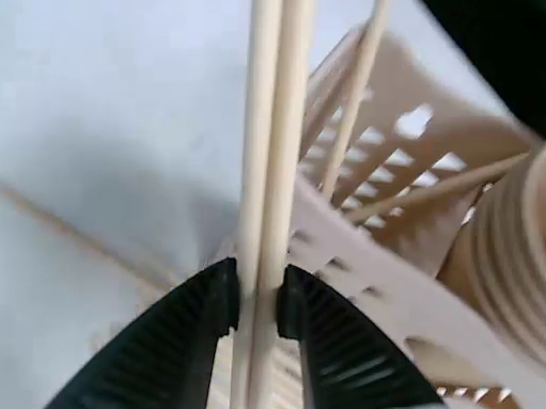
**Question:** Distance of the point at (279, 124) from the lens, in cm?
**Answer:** 11.5

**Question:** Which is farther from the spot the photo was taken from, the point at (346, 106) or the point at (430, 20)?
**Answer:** point at (430, 20)

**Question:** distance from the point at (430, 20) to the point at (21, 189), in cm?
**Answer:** 35.8

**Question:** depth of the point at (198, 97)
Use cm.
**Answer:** 32.6

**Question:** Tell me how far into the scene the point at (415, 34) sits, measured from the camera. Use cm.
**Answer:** 42.0

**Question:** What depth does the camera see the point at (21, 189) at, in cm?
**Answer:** 26.8

